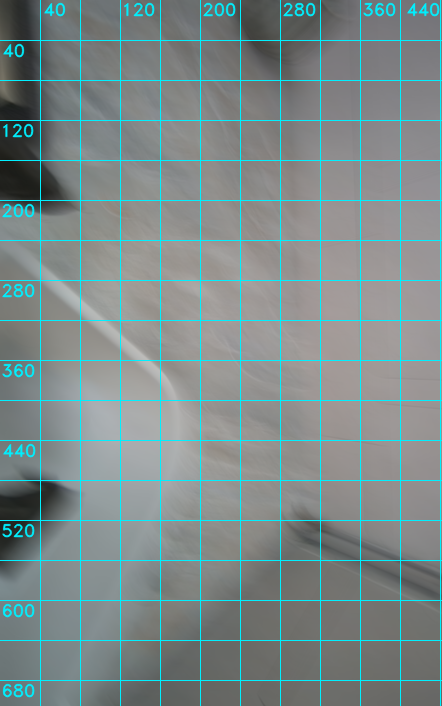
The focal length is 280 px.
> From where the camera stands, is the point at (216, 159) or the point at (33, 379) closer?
The point at (33, 379)
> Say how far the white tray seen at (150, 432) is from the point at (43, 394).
~6.2 cm
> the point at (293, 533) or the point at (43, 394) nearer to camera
The point at (43, 394)
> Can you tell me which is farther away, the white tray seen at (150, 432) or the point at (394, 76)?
The point at (394, 76)
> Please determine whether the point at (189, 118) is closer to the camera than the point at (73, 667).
No
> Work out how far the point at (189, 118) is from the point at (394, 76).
~33.2 cm
